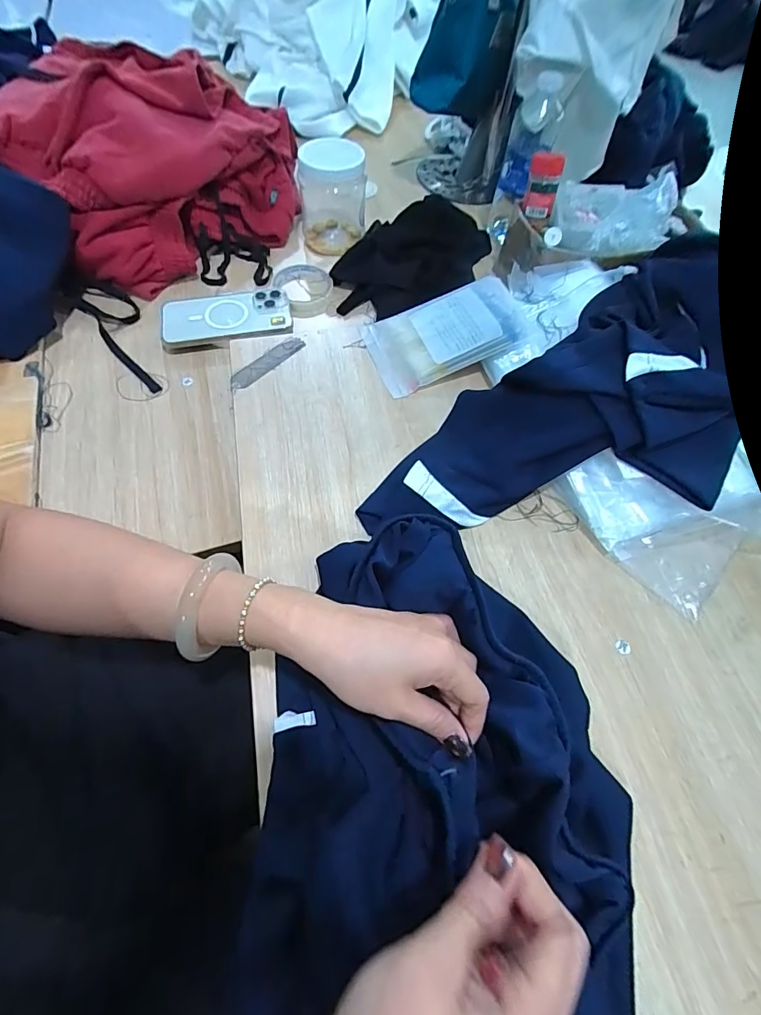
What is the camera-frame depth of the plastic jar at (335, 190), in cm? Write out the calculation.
Opposite edges: (334, 137), (334, 258)
Physical span parallel to the image plane ≈ 18.2 cm
Apparent span = 258 - 137 = 121 px
Focal length ≈ 450 px
Depth = focal length × physical span / apparent span = 450 × 18.2 / 121 = 67.7 cm
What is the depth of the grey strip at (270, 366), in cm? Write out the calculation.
Opposite edges: (230, 388), (302, 339)
Physical span parallel to the image plane ≈ 10.0 cm
Apparent span = √((302 - 230)² + (388 - 339)²) = 87 px
Depth = focal length × physical span / apparent span = 450 × 10.0 / 87 = 51.7 cm
